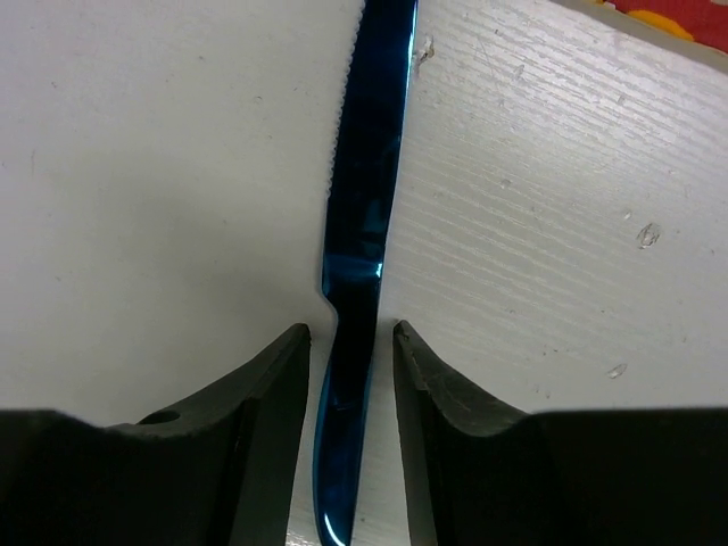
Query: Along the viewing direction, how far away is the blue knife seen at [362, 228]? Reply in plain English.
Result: Seen from the camera, the blue knife seen at [362, 228] lies at a depth of 5.6 in.
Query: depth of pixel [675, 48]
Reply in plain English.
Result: The depth of pixel [675, 48] is 5.0 in.
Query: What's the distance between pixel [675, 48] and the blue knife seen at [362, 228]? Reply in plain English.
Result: As the crow flies, pixel [675, 48] to the blue knife seen at [362, 228] is 4.1 in.
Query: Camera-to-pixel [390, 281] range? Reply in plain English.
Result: Relative to the camera, pixel [390, 281] sits at a depth of 5.7 in.
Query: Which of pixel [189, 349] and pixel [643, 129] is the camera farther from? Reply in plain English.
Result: Of pixel [189, 349] and pixel [643, 129], the one with the larger depth is pixel [189, 349].
